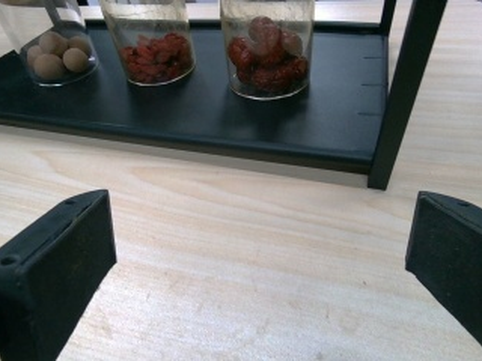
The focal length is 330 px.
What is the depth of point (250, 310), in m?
0.141
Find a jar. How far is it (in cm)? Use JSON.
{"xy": [267, 26], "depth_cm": 21.0}
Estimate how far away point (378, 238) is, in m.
0.160
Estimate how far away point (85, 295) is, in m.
0.078
